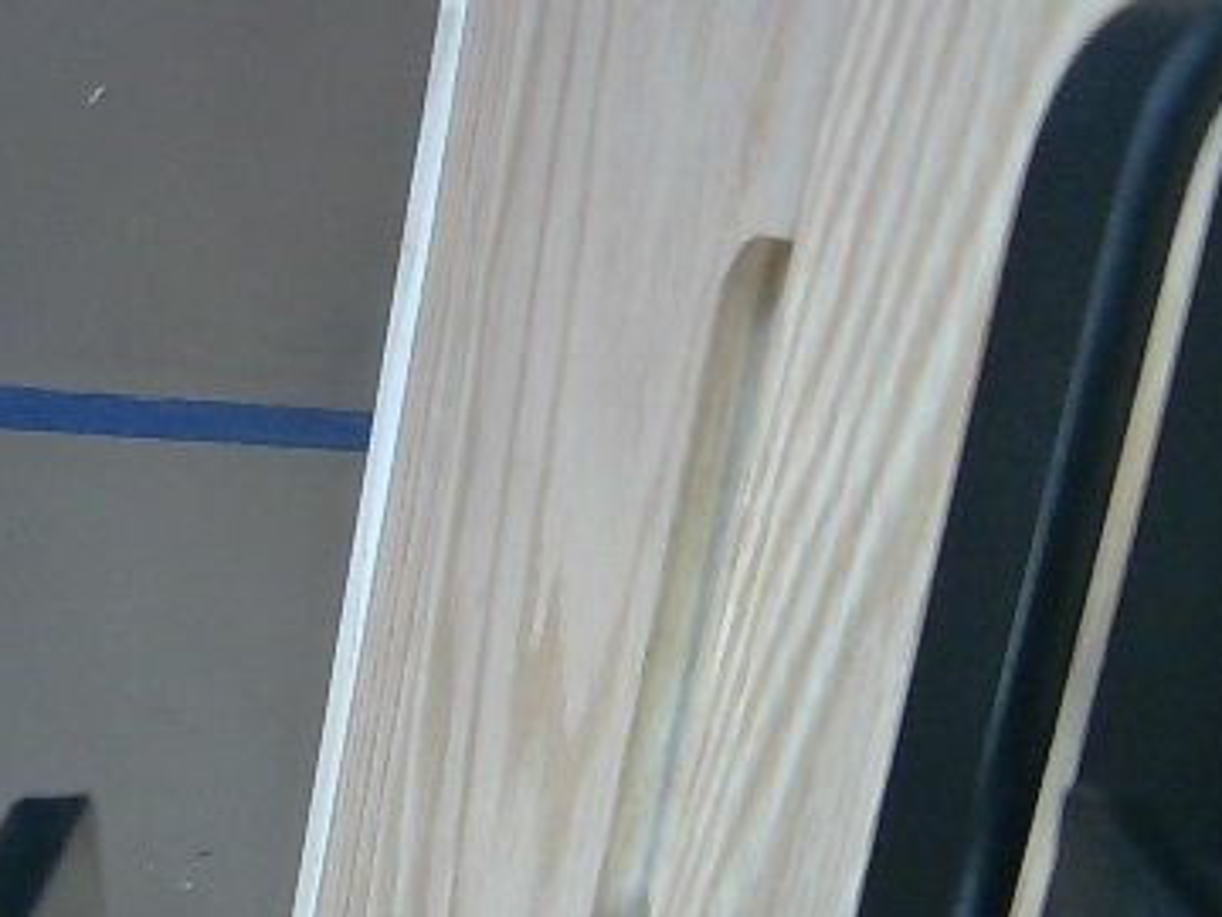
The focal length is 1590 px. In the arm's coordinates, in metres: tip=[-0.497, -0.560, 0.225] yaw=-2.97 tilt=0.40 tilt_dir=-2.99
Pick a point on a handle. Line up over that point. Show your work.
Handle: pixel (1040, 534)
Where the gripper would land: (144, 441)
Offset right in the image: about 0.028 m
Offset up in the image: about 0.037 m, ignoring height (the point only appears below the landing spot because of the viewpoint)
Image right, in the arm's axes = (cos(yaw), sin(yaw)) = (cos(-2.97), sin(-2.97)) = (-0.985, -0.171)
Image up, in the arm's axes = (-sin(yaw), cos(yaw)) = (0.171, -0.985)
Move = offset right * image right + offset up * image up = 0.028 * (-0.985, -0.171) + 0.037 * (0.171, -0.985) = (-0.021, -0.041) m
Goal = tip + move = (-0.497, -0.560) + (-0.021, -0.041) = (-0.518, -0.601) m
Length of the move = sqrt((-0.021)^2 + (-0.041)^2) = 0.046 m
Lined up to begin with (within 0.02 m)? 0.046 >= 0.02, so no
